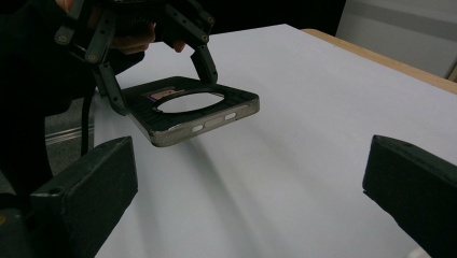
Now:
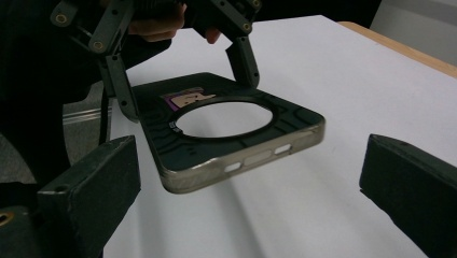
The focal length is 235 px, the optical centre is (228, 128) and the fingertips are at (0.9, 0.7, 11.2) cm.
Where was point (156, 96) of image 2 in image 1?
[138, 95]
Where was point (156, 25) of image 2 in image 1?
[132, 40]
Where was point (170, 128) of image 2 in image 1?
[153, 111]
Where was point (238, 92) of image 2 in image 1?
[202, 87]
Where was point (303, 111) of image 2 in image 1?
[245, 93]
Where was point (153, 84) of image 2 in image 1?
[133, 88]
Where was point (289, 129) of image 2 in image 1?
[234, 103]
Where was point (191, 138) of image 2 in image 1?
[169, 114]
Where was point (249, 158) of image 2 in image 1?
[208, 122]
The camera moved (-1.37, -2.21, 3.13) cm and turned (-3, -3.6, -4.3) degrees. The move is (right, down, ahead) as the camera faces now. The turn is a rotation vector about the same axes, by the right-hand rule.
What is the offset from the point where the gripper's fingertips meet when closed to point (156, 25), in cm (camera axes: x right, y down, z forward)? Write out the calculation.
Same point in image 1: (132, 40)
Lens distortion: small
With the camera's turn undone = (132, 40) rotated by (3, 3.6, 4.3) degrees = (154, 21)
Shift in y = 21 - 25 = -4 px, too small to triangulate
Depth ~ 19.7 cm
Right of the camera ~ -6.0 cm
Down from the camera ~ -8.8 cm
Offset = (right, down, depth) - fingertips = (-6.0, -8.8, 19.7) - (0.9, 0.7, 11.2) = (-6.9, -9.5, 8.5) cm
Would closing now pinch that exact spot? no
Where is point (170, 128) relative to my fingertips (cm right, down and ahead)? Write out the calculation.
Same point in image 1: (153, 111)
Lens distortion: small
With the camera's turn undone = (153, 111) rotated by (3, 3.6, 4.3) degrees = (170, 94)
Shift in y = 94 - 128 = -34 px
Pixels from centre = 94 - 128 = -34 px
Depth = (focal length * move down - pixels from centre * move ahead) / shift = (235 * (-2.21) - (-34) * 3.13) / (-34) = (-519.35 - (-106.42)) / (-34) = -412.93 / (-34) = 12.1 cm
Right of the camera = (x - centre x) * depth / focal length = (170 - 228) * 12.1 / 235 = -3.0 cm
Down from the camera = (y - centre y) * depth / focal length = (128 - 128) * 12.1 / 235 = 0.0 cm
Offset = (right, down, depth) - fingertips = (-3.0, 0.0, 12.1) - (0.9, 0.7, 11.2) = (-3.9, -0.7, 0.9) cm
Would closing now pinch that exact spot? maybe
